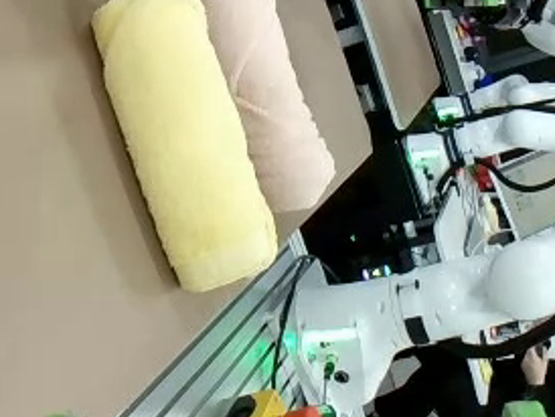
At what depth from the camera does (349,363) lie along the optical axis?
1021 mm

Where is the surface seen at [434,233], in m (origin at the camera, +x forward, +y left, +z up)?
(2.058, -0.446, -0.071)

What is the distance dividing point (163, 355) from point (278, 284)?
563 mm

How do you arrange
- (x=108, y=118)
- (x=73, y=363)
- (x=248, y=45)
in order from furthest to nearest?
(x=248, y=45)
(x=108, y=118)
(x=73, y=363)

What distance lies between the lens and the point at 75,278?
420 millimetres

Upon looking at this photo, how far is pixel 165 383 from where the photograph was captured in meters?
0.722

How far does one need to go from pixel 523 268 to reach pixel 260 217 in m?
0.522

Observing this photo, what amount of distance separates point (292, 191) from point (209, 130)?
0.652ft

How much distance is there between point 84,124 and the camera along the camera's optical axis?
1.533 ft

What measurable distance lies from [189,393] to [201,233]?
32.6 centimetres

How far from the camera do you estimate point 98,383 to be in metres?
0.414

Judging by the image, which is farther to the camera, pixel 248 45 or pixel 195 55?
pixel 248 45

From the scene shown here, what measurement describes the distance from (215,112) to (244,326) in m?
0.477

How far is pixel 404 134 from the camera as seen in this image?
1.992m

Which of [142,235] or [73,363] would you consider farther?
[142,235]

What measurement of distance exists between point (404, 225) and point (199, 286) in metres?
1.588

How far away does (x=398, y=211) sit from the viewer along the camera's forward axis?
198.6 centimetres

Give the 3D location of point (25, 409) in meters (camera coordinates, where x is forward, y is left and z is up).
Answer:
(0.352, 0.129, -0.103)

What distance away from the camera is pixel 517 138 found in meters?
1.960

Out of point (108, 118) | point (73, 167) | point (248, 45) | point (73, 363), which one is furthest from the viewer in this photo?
point (248, 45)

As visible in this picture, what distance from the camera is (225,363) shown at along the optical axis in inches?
33.39

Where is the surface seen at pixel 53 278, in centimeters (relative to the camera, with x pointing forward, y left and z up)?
(40.2, 12.7, -3.9)

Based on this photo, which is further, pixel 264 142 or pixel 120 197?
pixel 264 142
